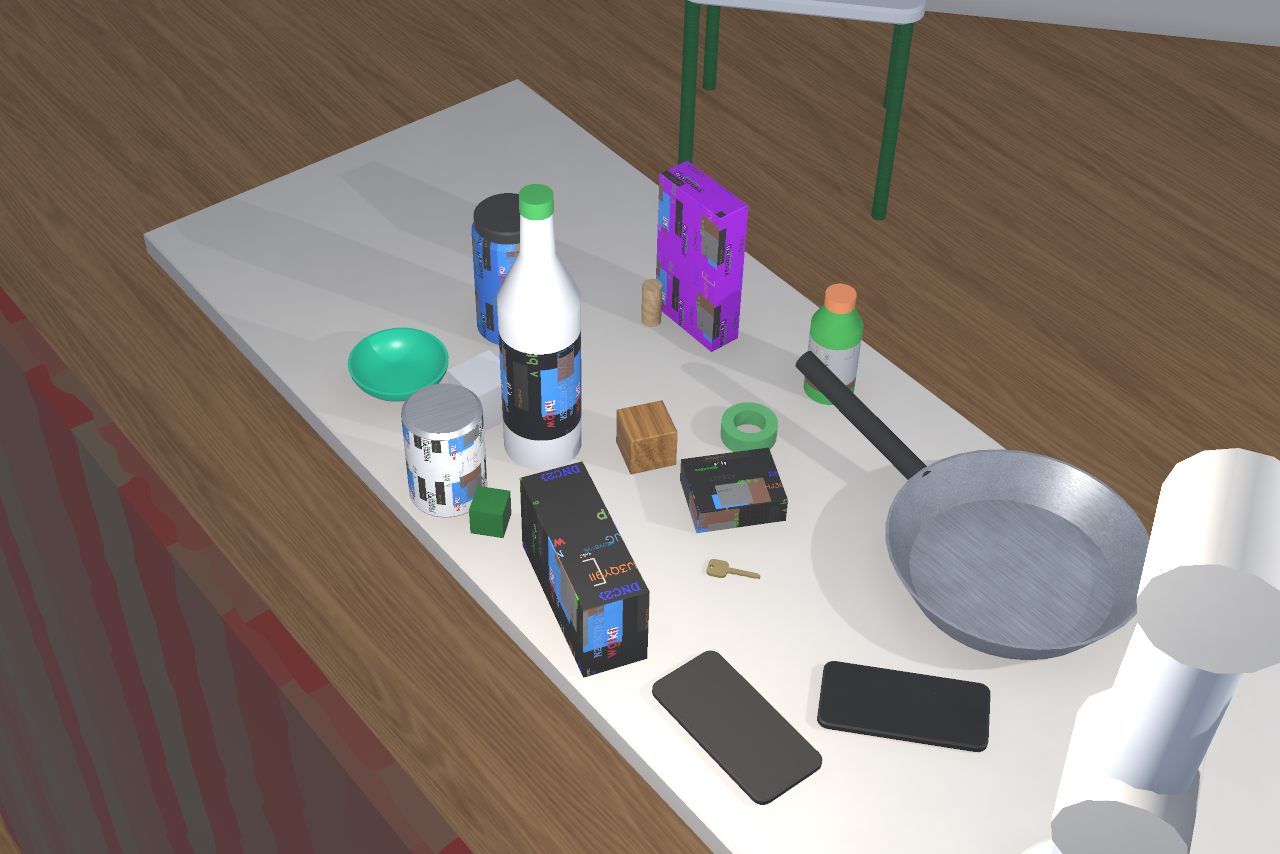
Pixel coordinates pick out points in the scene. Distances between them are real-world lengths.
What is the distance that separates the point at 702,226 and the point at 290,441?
1370 millimetres

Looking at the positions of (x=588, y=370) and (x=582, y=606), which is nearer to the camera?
(x=582, y=606)

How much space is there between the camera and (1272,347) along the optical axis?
123.18 inches

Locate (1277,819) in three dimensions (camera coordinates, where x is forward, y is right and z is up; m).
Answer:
(1.421, 0.518, -0.319)

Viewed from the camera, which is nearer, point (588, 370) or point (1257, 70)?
point (588, 370)

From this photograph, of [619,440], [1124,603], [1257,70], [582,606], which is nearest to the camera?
[582,606]

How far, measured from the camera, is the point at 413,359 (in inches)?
70.39

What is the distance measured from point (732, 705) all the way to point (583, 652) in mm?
134

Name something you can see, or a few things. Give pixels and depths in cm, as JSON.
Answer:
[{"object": "phone", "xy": [904, 706], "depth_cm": 148.4}, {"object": "box", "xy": [700, 254], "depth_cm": 174.6}]

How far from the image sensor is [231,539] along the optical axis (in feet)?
9.032

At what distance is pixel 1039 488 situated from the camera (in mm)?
1656

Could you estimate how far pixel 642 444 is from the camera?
165.9 cm

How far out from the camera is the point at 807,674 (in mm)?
1517

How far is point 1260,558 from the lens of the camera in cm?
99.0

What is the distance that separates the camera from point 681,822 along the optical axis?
7.874 feet

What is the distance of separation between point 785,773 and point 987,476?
1.274ft

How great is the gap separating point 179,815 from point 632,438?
0.623m

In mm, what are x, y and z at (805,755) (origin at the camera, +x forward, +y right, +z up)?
(1447, 137, -272)
